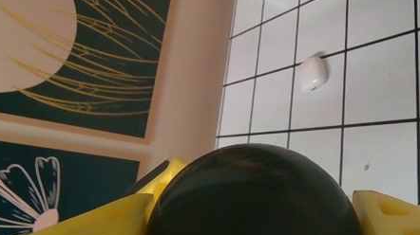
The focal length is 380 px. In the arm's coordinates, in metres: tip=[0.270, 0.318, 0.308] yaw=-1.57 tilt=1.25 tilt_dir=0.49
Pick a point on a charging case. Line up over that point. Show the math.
Charging case: at (255, 225)
Where the gripper would land: (253, 214)
Offset right in the picture ~ 0.016 m
Offset up in the picture ~ -0.005 m
Picture right, in the arm's axes = (cos(yaw), sin(yaw)) = (cos(-1.57), sin(-1.57)) = (0.001, -1.000)
Picture up, in the arm's axes = (-sin(yaw), cos(yaw)) = (1.000, 0.001)
Move = offset right * picture right + offset up * picture up = 0.016 * (0.001, -1.000) + (-0.005) * (1.000, 0.001) = (-0.005, -0.016) m
New position = tip + move = (0.270, 0.318) + (-0.005, -0.016) = (0.265, 0.302) m
Distance to move = sqrt((-0.005)**2 + (-0.016)**2) = 0.017 m
Lined up before the move (within 0.02 m)? 0.017 < 0.02, so yes
